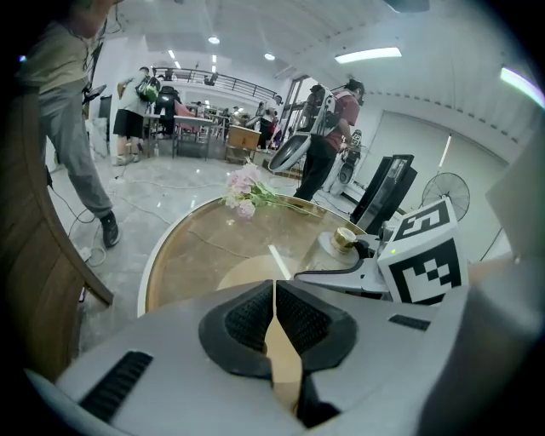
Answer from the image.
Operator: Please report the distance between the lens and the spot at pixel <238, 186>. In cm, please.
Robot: 28.0 centimetres.
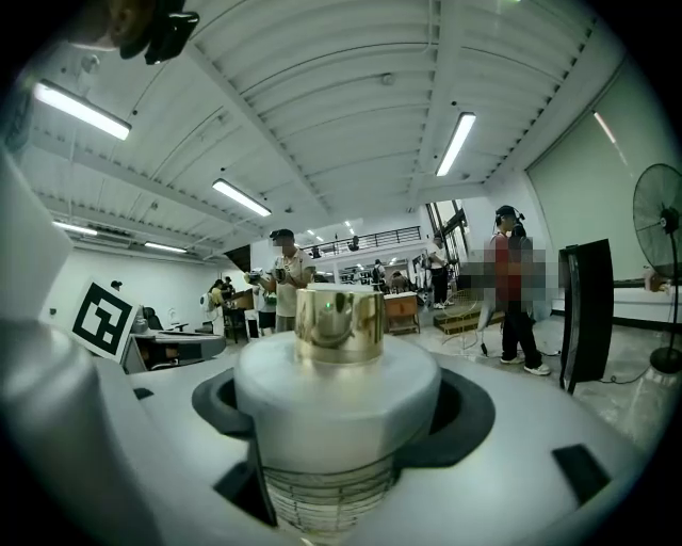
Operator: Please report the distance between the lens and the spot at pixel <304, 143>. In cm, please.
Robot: 166.3 centimetres.
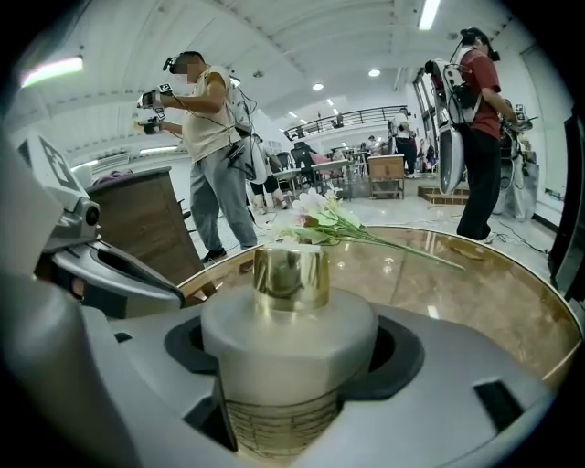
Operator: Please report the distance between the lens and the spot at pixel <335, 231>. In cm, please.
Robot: 21.9 centimetres.
